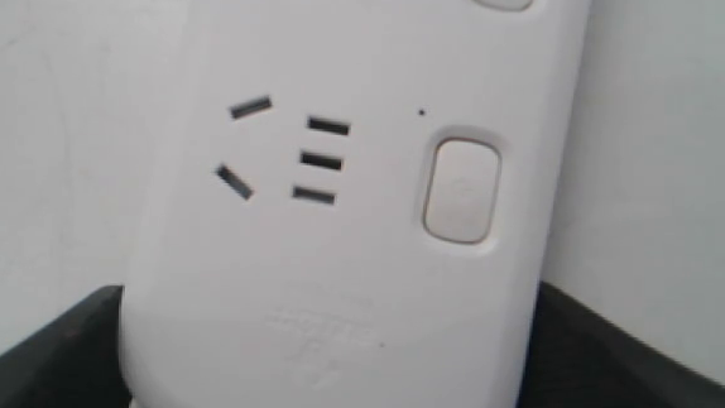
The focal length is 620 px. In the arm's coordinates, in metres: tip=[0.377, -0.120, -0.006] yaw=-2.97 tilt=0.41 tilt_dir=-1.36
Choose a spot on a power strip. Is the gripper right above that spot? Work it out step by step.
Power strip: pixel (334, 292)
Spot straight below the gripper: (327, 353)
Gap right in the picture ~ 0.001 m
Gap up in the picture ~ 0.013 m
Picture right, in the arm's axes = (cos(yaw), sin(yaw)) = (cos(-2.97), sin(-2.97)) = (-0.985, -0.171)
Picture up, in the arm's axes = (-sin(yaw), cos(yaw)) = (0.171, -0.985)
Move = gap right * picture right + gap up * picture up = 0.001 * (-0.985, -0.171) + 0.013 * (0.171, -0.985) = (0.001, -0.013) m
Target = tip + move = (0.377, -0.120) + (0.001, -0.013) = (0.378, -0.133) m
Length of the move = sqrt(0.001**2 + (-0.013)**2) = 0.013 m
Lined up (within 0.02 m)? 0.013 < 0.02, so yes
